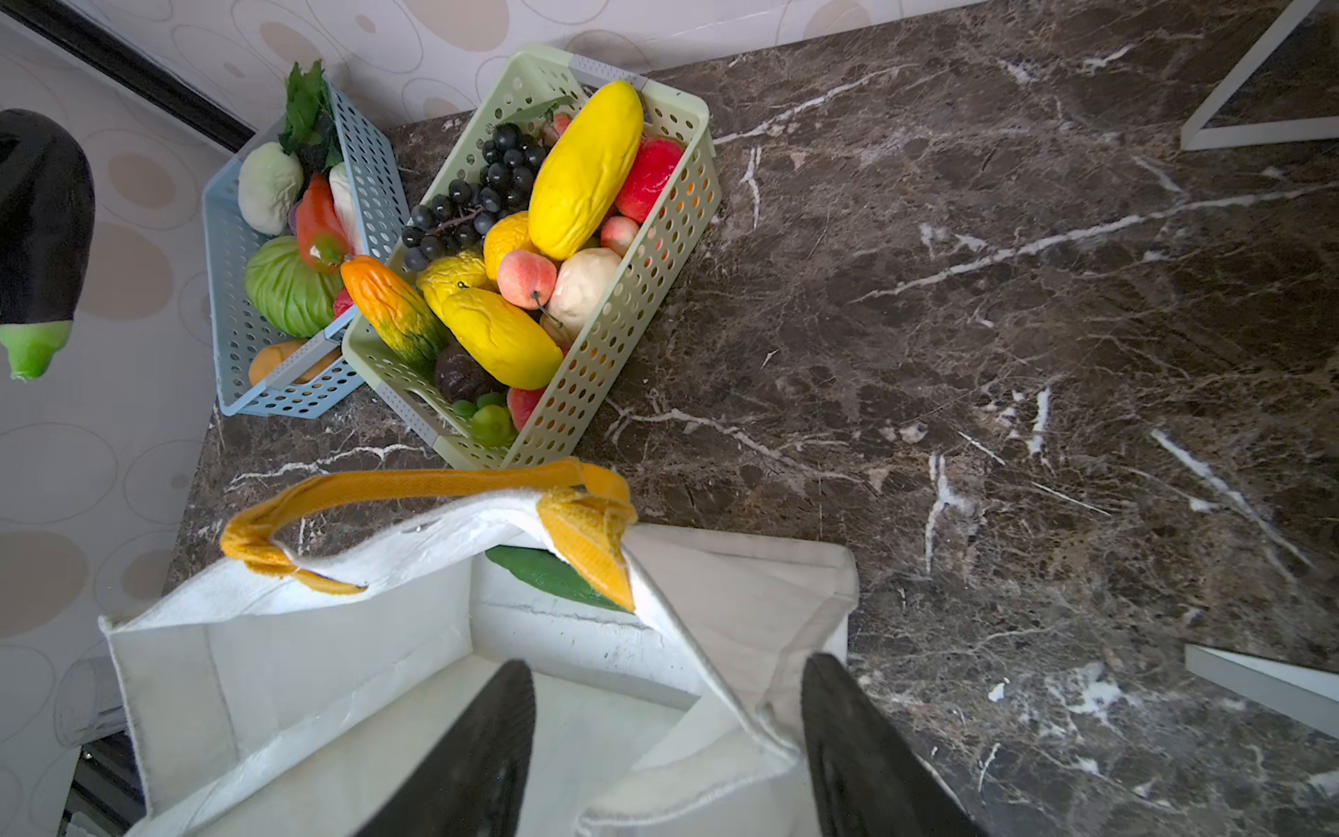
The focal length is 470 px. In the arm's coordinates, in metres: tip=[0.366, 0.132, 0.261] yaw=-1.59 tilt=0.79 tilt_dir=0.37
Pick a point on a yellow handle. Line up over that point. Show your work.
Yellow handle: pixel (588, 521)
Going straight down, the gripper lands at: (709, 647)
Error right in the image ≈ -0.037 m
Error up in the image ≈ 0.031 m
Image right, in the arm's axes = (cos(yaw), sin(yaw)) = (cos(-1.59), sin(-1.59)) = (-0.019, -1.000)
Image up, in the arm's axes = (-sin(yaw), cos(yaw)) = (1.000, -0.019)
Move = error right * image right + error up * image up = -0.037 * (-0.019, -1.000) + 0.031 * (1.000, -0.019) = (0.032, 0.036) m
Target = tip + move = (0.366, 0.132) + (0.032, 0.036) = (0.398, 0.168) m
Length of the move = sqrt(0.032^2 + 0.036^2) = 0.048 m
Lined up before moving (within 0.02 m)? 0.048 >= 0.02, so no
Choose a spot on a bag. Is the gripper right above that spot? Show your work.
Bag: pixel (300, 672)
Going straight down, the gripper lands at: (709, 647)
Error right in the image ≈ -0.235 m
Error up in the image ≈ -0.036 m
Image right, in the arm's axes = (cos(yaw), sin(yaw)) = (cos(-1.59), sin(-1.59)) = (-0.019, -1.000)
Image up, in the arm's axes = (-sin(yaw), cos(yaw)) = (1.000, -0.019)
Move = error right * image right + error up * image up = -0.235 * (-0.019, -1.000) + (-0.036) * (1.000, -0.019) = (-0.032, 0.236) m
Target = tip + move = (0.366, 0.132) + (-0.032, 0.236) = (0.334, 0.368) m
Length of the move = sqrt((-0.032)^2 + 0.236^2) = 0.238 m
Lined up (within 0.02 m)? 0.238 >= 0.02, so no
